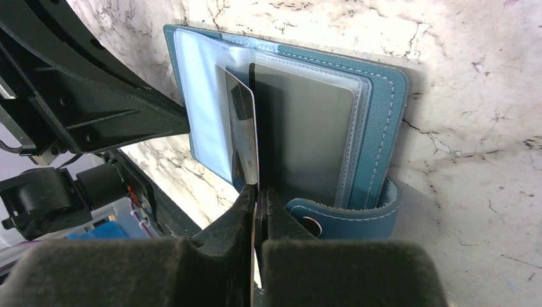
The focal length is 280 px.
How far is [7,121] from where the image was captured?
17.0cm

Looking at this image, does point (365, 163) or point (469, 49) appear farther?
point (365, 163)

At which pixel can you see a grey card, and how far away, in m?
[307,134], 0.120 m

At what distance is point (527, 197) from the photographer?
0.080m

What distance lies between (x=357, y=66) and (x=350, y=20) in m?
0.018

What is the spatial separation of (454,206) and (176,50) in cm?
16.7

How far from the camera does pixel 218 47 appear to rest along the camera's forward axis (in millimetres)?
141

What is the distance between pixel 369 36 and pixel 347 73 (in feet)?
0.047

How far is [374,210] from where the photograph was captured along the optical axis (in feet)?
0.323

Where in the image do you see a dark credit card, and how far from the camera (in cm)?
(243, 128), 14.5 cm

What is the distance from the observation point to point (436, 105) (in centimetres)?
8.9

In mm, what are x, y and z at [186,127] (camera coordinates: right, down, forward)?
(-63, -20, 202)

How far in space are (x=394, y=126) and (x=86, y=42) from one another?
19.3 cm

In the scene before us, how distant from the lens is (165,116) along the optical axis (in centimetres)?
19.4

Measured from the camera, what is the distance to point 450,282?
10.9cm

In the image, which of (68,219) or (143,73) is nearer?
(143,73)

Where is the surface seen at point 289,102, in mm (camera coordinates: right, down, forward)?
(7, -23, 120)

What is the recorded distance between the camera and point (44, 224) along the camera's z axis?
1.160 feet
